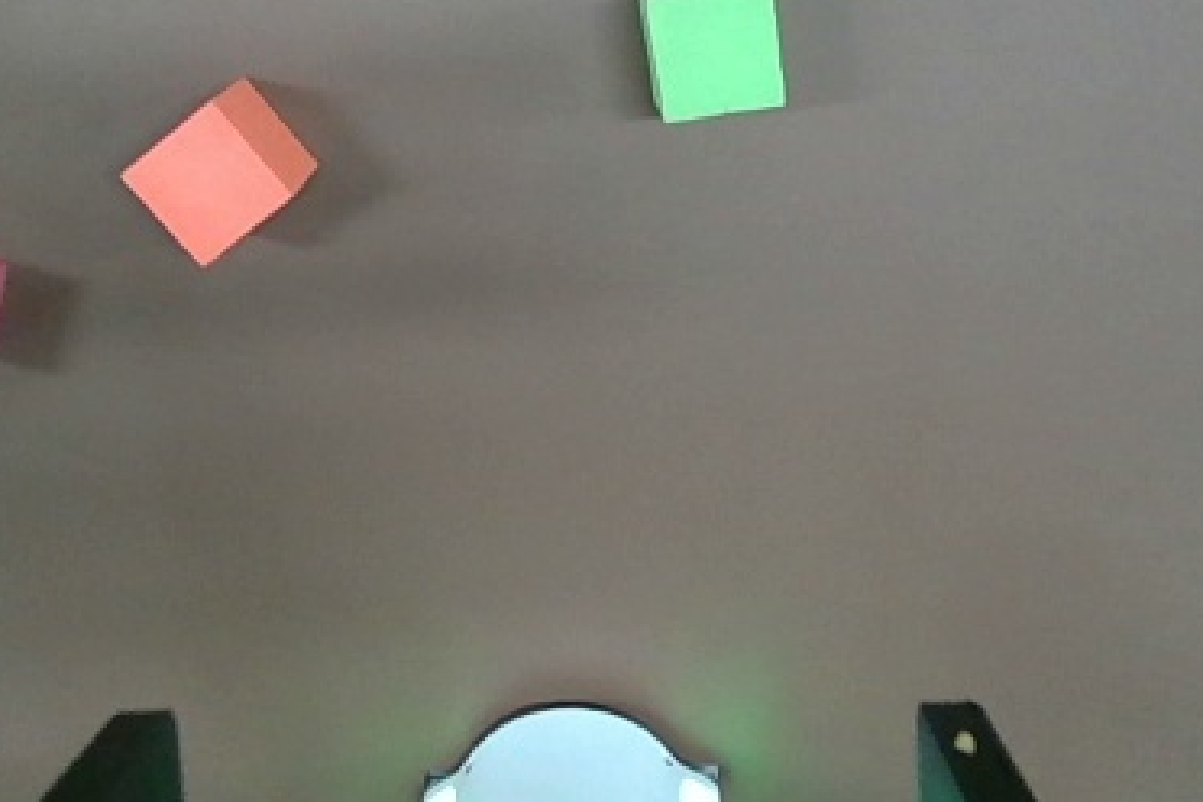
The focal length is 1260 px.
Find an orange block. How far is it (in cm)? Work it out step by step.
Position in the image: (227, 166)
Edges: (162, 223), (284, 121)
Span in pixels = √((284 − 162)² + (223 − 121)²) = 159 px
Actual span ≈ 7.8 cm
Depth = focal length × actual span ÷ span in pixels = 1260 × 7.8 ÷ 159 = 61.8 cm
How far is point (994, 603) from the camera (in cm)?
76.2
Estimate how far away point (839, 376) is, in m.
0.711
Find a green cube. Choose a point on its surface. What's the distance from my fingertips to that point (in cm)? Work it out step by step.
Where the fingertips would meet: pixel (552, 723), depth ≈ 16.4 cm
Green cube: pixel (709, 27), depth ≈ 58.8 cm
Forward = object depth − fingertip depth = 58.8 − 16.4 = 42.4 cm
Right of the fingertips ≈ 4.6 cm
Down from the fingertips ≈ -17.3 cm
Total distance = √(forward² + right² + down²) = √(42.4² + 4.6² + (-17.3)²) = 46.0 cm
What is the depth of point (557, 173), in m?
0.669
